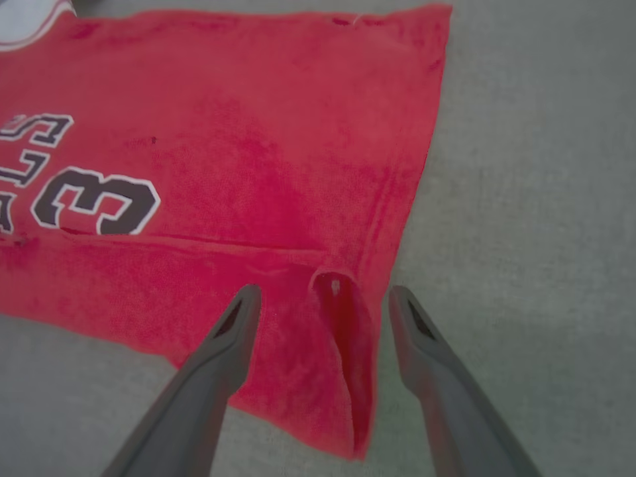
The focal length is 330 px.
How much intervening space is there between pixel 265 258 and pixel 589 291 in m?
0.16

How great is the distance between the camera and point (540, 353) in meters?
0.15

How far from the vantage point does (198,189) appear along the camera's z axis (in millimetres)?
190

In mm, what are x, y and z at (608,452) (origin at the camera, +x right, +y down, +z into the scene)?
(124, 92, 133)

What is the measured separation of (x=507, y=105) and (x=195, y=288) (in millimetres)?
200

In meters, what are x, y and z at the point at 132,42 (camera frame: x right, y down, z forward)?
(-0.140, -0.148, 0.242)

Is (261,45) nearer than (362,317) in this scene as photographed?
No

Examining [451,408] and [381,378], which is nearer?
[451,408]

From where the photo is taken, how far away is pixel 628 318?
0.479 ft

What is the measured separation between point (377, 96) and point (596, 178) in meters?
0.13

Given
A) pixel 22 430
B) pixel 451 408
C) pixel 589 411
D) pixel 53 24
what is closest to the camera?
pixel 451 408

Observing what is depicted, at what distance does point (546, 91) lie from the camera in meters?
0.19

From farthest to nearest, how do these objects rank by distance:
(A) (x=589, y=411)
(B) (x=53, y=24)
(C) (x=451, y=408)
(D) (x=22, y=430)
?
(B) (x=53, y=24) > (D) (x=22, y=430) > (A) (x=589, y=411) > (C) (x=451, y=408)

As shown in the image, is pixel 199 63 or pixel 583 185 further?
pixel 199 63

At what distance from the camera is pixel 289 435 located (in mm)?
156

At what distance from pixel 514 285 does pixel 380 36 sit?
17.1 centimetres

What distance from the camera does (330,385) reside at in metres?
0.15

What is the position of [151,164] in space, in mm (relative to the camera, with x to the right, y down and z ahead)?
(-102, -45, 200)

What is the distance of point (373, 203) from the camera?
0.17 m

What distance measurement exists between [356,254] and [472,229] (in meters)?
0.06

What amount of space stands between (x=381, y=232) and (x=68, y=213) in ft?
0.60

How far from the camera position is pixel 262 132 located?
190 millimetres

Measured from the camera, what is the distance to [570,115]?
0.18 meters
